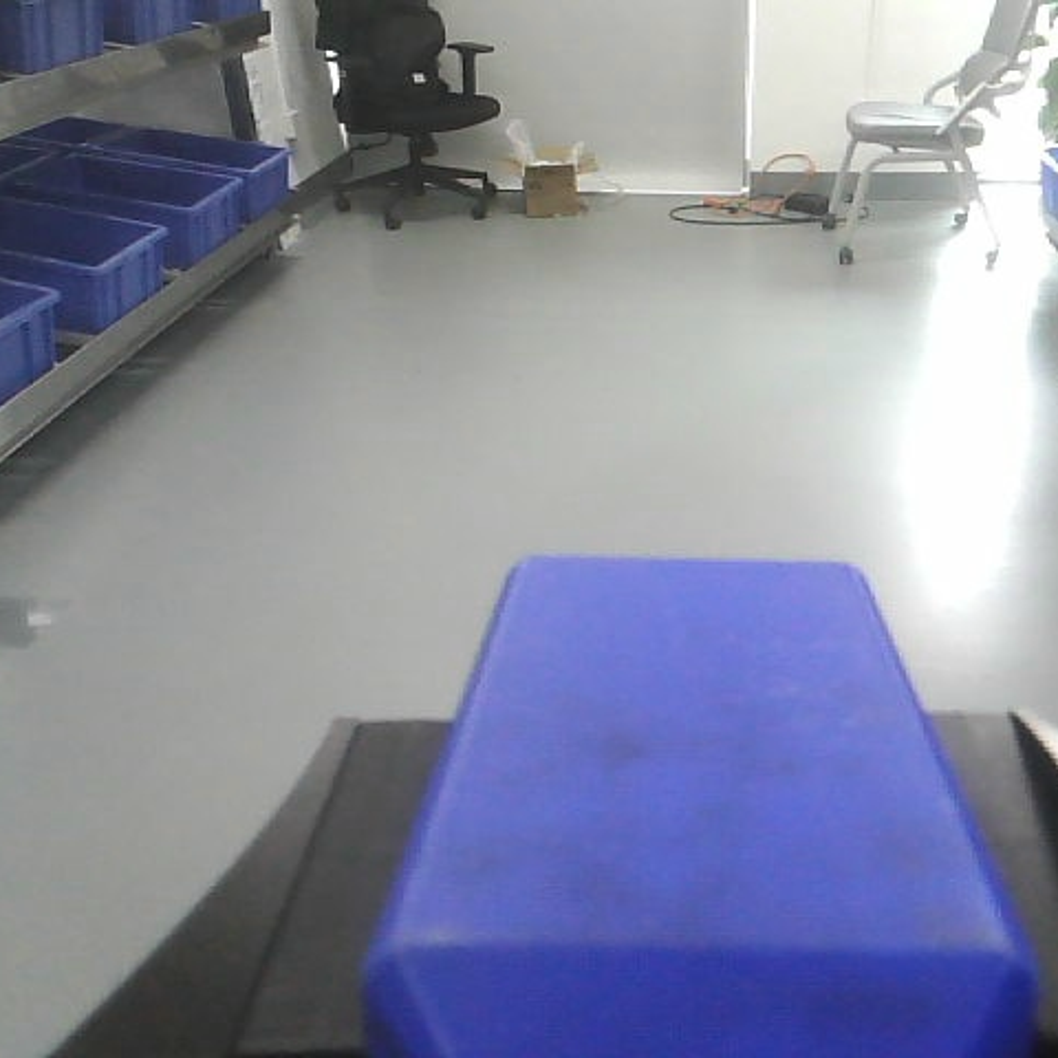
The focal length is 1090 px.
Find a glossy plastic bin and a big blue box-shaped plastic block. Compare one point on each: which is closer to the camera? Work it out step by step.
Glossy plastic bin: at (16, 309), depth ≈ 214.2 cm
Big blue box-shaped plastic block: at (693, 843), depth ≈ 7.6 cm
Depths: 7.6 < 214.2
Closer to the camera: big blue box-shaped plastic block
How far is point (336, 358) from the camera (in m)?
2.891
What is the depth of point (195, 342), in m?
3.002
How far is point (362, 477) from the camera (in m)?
2.317
